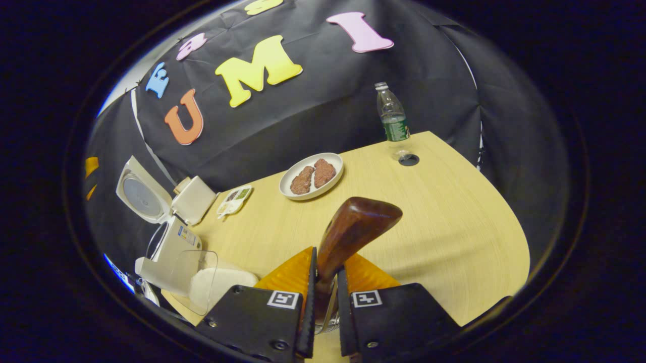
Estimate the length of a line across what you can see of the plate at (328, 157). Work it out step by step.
Real span ≈ 19.8 cm
Opposite edges: (281, 192), (342, 161)
Apparent span = √((342 - 281)² + (192 - 161)²) = 68 px
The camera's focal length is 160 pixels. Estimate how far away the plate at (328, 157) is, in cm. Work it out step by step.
Depth = focal length × real span / apparent span = 160 × 19.8 / 68 = 46.6 cm
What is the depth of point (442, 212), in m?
0.210
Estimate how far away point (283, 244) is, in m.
0.300
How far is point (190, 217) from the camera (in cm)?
50.6
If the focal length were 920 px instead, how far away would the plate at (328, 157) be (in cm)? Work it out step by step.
Depth = focal length × real span / apparent span = 920 × 19.8 / 68 = 267.9 cm
